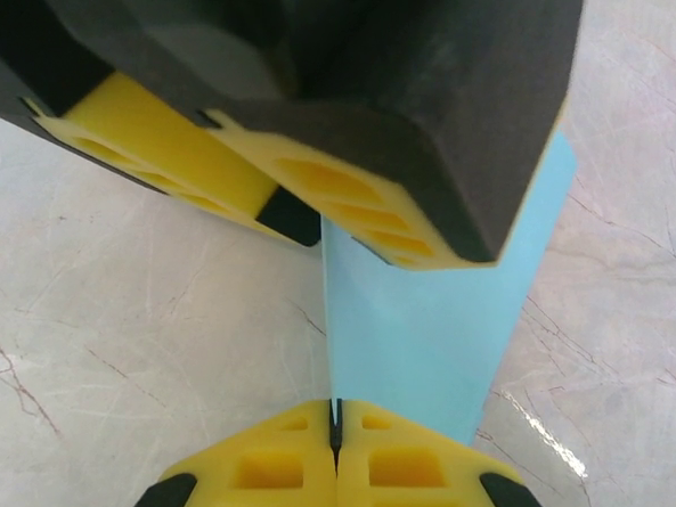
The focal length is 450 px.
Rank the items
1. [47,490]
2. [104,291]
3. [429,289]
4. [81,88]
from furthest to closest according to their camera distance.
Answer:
[429,289], [104,291], [47,490], [81,88]

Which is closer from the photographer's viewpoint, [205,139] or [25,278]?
[205,139]

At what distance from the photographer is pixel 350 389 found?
4.67 inches

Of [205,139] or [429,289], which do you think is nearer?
[205,139]

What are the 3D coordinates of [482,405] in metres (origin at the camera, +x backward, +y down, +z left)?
(-0.125, 0.042, -0.040)

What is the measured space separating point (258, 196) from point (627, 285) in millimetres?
132

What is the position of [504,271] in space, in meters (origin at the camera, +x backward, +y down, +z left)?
(-0.144, 0.006, -0.053)

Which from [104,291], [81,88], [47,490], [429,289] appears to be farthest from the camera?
[429,289]

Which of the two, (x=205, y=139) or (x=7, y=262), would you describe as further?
(x=7, y=262)

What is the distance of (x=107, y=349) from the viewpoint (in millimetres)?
109

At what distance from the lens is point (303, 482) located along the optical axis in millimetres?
60

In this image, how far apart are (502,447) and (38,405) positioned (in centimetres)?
11.6

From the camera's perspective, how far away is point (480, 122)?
0.037m

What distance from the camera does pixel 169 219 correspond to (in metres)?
0.127

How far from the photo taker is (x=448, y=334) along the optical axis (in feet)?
0.431

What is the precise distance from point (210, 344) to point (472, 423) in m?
0.074

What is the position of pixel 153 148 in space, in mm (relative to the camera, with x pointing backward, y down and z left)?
(-74, -18, 31)

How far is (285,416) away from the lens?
8.1 centimetres

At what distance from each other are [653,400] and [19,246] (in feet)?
0.614

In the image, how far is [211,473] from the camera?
62mm

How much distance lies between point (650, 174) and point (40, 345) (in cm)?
21.8

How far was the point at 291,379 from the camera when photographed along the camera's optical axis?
4.56 inches

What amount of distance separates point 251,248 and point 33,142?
71 mm
